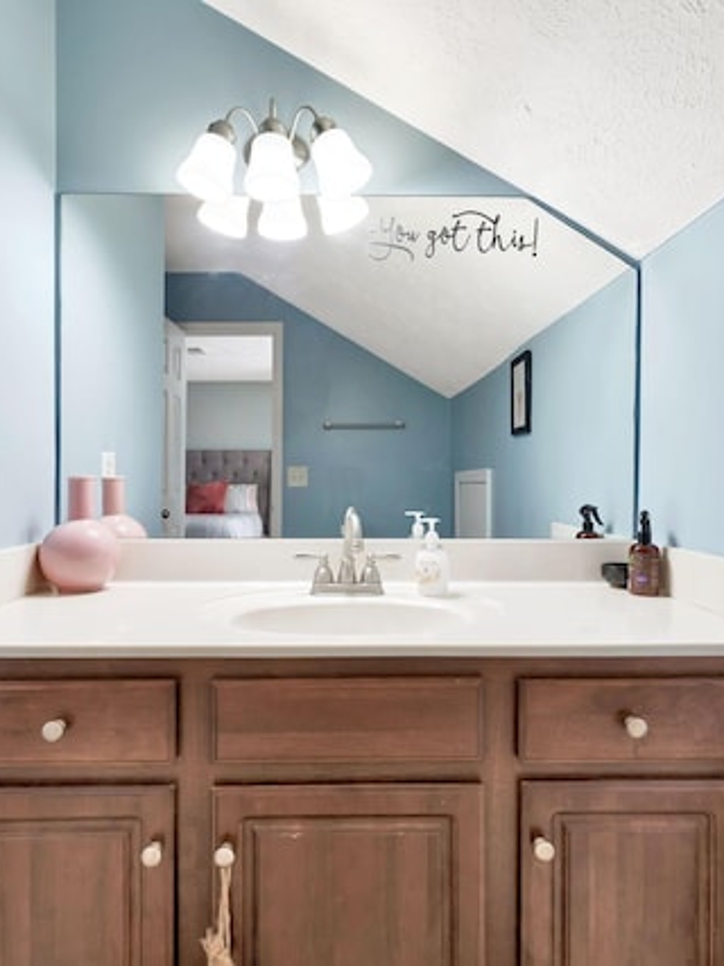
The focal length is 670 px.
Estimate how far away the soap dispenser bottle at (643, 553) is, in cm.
131.5
